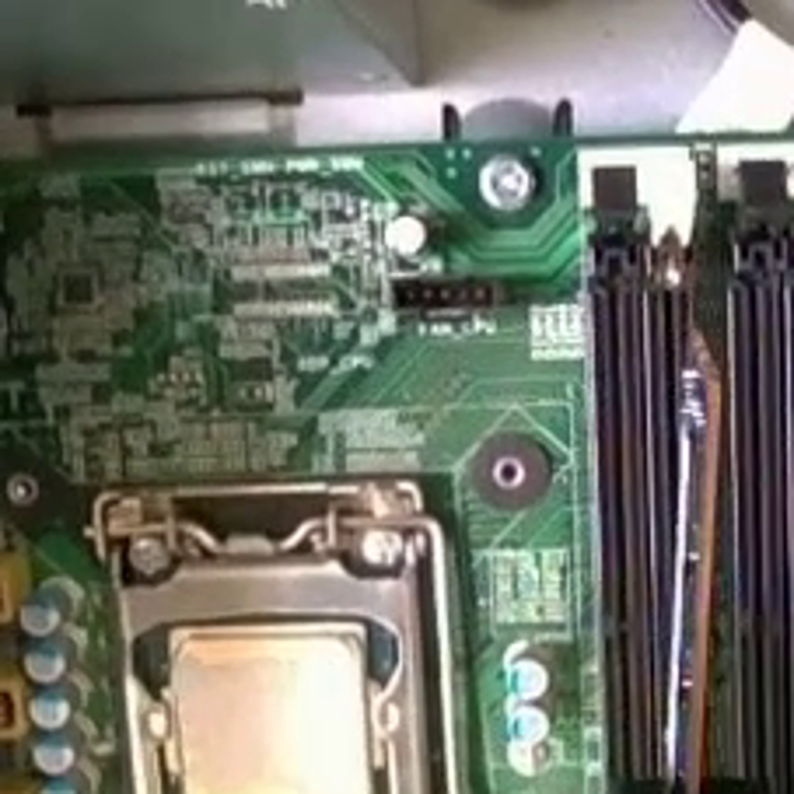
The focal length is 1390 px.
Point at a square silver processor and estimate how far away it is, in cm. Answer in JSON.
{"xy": [267, 701], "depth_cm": 21.2}
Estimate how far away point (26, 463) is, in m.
0.212
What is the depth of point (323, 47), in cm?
16.7
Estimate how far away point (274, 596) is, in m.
0.211
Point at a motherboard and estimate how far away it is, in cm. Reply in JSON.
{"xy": [47, 589], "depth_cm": 21.0}
